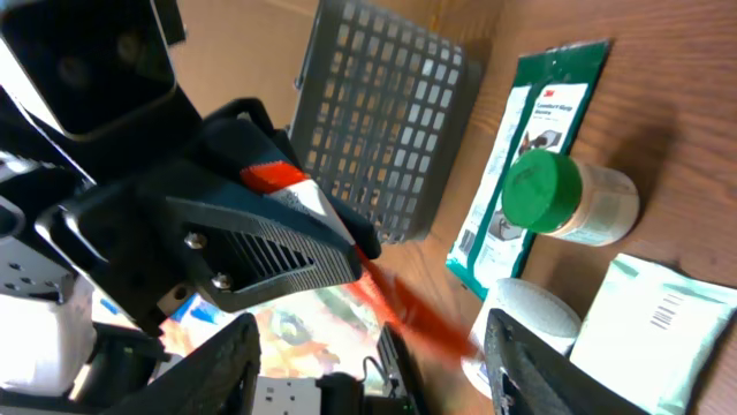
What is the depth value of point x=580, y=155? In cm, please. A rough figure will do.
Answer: 36 cm from the camera.
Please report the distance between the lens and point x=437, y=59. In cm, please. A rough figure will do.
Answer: It's roughly 56 cm from the lens.
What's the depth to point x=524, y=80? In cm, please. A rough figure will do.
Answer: Approximately 46 cm.
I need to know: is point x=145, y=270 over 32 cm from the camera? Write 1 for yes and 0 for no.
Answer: 0
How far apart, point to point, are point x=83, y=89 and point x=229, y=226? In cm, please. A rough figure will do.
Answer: approx 6 cm
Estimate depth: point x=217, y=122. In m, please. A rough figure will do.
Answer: That's 0.16 m.
